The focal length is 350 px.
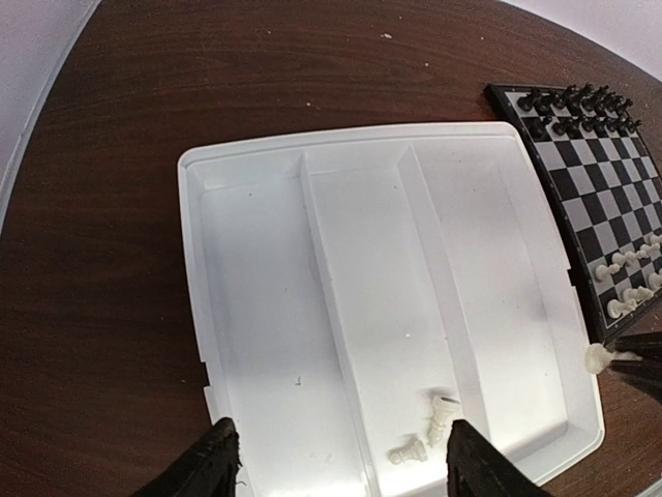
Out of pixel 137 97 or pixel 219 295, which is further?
pixel 137 97

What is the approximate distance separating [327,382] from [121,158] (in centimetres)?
23.7

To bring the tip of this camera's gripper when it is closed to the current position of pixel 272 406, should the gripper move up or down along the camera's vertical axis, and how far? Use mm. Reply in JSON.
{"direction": "down", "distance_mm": 42}

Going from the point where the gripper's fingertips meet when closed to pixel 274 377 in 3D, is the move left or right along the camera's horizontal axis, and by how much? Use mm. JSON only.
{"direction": "left", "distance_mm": 44}

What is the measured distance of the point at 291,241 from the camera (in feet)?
0.789

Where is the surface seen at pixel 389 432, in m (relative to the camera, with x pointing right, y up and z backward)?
(0.033, -0.117, -0.215)

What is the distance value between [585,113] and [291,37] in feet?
1.182

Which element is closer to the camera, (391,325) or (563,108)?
(391,325)

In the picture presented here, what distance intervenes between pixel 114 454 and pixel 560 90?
22.36 inches

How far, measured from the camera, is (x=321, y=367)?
220 millimetres

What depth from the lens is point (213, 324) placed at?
0.212 meters

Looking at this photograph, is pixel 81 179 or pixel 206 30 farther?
pixel 206 30

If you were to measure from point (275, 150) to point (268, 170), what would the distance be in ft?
0.071

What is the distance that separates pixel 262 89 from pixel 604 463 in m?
0.482

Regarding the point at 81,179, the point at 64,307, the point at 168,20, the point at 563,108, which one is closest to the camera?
the point at 64,307

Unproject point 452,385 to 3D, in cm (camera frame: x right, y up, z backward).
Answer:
(8.0, -9.1, -23.0)

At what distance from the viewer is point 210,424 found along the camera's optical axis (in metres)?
0.200

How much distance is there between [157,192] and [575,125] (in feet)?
1.385

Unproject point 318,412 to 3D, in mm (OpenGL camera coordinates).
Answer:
(-15, -100, -211)

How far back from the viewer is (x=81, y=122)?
242mm

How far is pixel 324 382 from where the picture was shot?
0.218 metres

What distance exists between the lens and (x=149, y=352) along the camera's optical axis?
0.206 meters

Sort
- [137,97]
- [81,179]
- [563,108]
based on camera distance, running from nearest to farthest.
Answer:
[81,179] → [137,97] → [563,108]

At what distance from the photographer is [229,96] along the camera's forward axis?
27.1 centimetres

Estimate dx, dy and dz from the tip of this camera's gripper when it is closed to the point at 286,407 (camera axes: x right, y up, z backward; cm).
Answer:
(-3.7, -4.3, -11.6)

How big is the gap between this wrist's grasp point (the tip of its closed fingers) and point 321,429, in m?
0.130

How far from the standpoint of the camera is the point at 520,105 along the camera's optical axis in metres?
0.306
